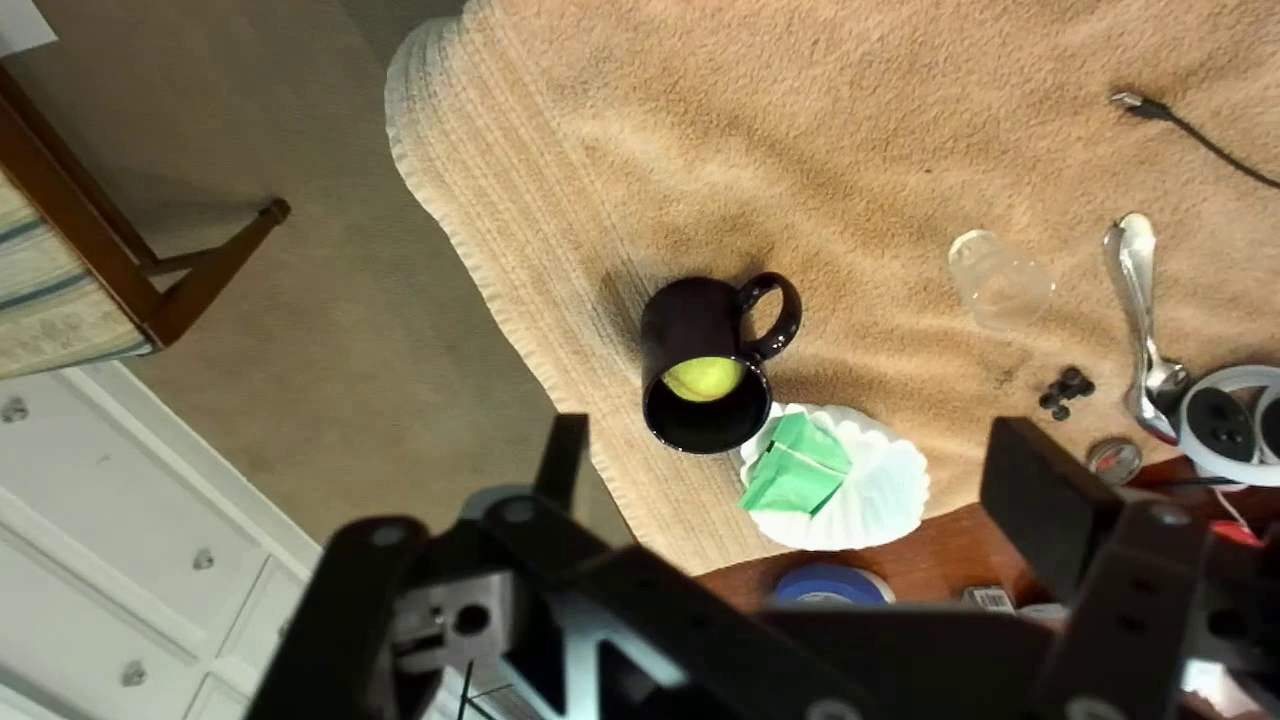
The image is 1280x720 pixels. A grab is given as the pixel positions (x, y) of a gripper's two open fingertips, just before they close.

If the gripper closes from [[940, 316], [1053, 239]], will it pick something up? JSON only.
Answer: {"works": true}

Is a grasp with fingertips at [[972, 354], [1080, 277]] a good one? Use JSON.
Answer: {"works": false, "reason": "slips"}

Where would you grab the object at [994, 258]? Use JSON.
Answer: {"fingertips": [[945, 310], [1042, 240]]}

